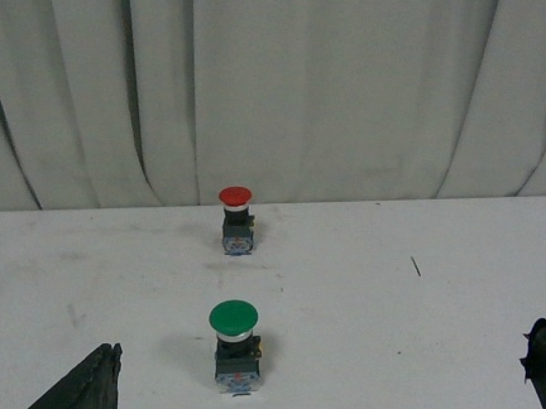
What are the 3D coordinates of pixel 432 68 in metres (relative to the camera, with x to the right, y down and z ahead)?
(0.188, -0.159, 0.602)

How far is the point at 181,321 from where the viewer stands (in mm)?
496

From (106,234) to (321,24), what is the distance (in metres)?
0.368

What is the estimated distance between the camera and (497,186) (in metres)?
0.700

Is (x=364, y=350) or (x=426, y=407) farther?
(x=364, y=350)

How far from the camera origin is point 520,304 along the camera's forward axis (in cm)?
51.2

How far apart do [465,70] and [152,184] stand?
0.421 meters

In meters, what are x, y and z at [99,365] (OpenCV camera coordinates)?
(-0.031, 0.029, 0.088)

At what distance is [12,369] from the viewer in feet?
1.448

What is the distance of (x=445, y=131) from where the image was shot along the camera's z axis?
2.131 ft

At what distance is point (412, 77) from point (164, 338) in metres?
0.408

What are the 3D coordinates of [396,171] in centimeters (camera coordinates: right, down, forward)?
(16.5, -4.4, 68.3)

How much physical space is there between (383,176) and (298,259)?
0.605ft

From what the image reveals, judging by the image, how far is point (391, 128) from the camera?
0.643 m

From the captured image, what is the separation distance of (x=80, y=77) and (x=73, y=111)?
0.053 m

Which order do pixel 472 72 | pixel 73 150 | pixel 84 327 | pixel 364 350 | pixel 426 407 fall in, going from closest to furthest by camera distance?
pixel 426 407 → pixel 364 350 → pixel 84 327 → pixel 472 72 → pixel 73 150

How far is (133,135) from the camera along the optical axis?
0.642 metres

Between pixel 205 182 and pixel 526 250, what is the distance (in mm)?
413

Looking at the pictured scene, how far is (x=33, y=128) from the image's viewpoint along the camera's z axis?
2.061 feet

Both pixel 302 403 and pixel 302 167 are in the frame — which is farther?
pixel 302 167

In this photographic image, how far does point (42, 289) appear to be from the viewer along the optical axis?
1.795ft

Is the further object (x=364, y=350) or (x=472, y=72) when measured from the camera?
(x=472, y=72)

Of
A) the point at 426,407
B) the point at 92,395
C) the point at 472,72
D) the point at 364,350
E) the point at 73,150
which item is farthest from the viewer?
the point at 73,150
